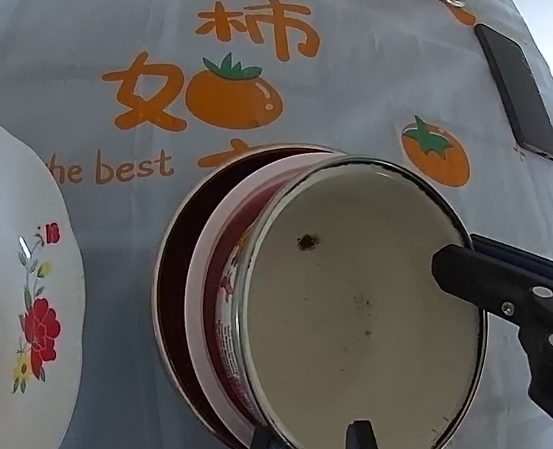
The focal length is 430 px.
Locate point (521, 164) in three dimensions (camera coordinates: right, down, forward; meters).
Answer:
(0.215, -0.065, 0.336)

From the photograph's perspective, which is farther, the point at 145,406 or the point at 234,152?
the point at 234,152

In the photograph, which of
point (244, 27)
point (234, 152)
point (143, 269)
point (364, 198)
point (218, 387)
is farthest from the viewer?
point (244, 27)

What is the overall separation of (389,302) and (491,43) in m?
0.370

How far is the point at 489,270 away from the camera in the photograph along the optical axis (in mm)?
133

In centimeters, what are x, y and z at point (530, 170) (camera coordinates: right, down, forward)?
(22.7, -6.1, 33.9)

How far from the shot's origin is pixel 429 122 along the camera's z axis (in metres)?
0.302

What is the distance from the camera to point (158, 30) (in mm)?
247

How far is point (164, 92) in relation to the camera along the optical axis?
23.0cm

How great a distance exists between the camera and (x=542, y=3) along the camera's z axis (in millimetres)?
1499

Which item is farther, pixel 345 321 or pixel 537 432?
pixel 537 432

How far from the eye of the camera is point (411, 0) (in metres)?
0.369

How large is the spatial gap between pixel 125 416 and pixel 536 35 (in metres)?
2.072

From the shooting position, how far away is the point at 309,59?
0.916ft

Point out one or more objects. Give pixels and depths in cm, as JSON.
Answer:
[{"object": "cream-lined enamel bowl", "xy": [360, 319], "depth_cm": 16.3}, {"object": "larger bowl", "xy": [172, 291], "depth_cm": 13.4}]

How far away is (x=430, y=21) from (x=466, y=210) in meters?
0.209

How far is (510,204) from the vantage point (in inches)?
12.13

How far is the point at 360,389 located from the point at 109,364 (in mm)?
108
